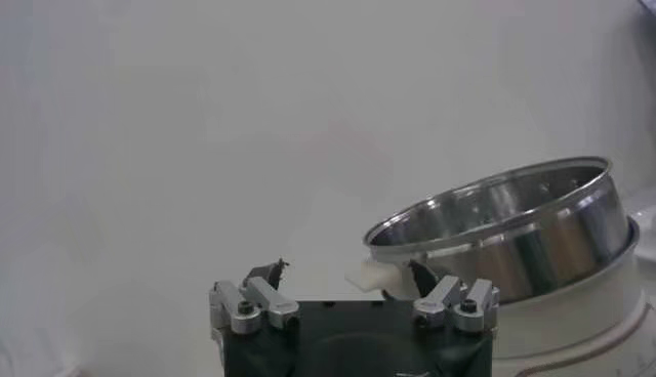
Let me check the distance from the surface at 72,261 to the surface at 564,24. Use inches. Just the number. 45.8
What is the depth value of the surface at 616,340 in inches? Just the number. 13.2
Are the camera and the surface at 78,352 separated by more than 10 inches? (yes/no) yes
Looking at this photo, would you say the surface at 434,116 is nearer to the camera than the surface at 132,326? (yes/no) no
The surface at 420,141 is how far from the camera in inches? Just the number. 29.4
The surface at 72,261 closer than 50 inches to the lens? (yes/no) yes
